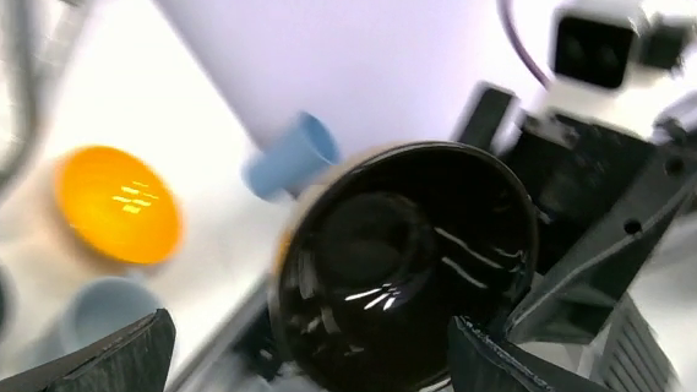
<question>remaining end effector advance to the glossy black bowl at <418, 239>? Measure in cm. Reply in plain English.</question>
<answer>The forward distance from the fingertips along the tool axis to the glossy black bowl at <418, 239> is 6.8 cm.</answer>
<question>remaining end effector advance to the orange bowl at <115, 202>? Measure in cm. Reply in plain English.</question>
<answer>The forward distance from the fingertips along the tool axis to the orange bowl at <115, 202> is 27.2 cm.</answer>
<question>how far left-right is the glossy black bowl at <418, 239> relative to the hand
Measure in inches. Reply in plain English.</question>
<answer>Compared with the fingertips, the glossy black bowl at <418, 239> sits off to the side by 1.8 in right.</answer>
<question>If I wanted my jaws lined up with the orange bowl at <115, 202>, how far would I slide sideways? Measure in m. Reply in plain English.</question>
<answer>The off-center distance of the orange bowl at <115, 202> from the gripper centerline is 0.212 m left.</answer>
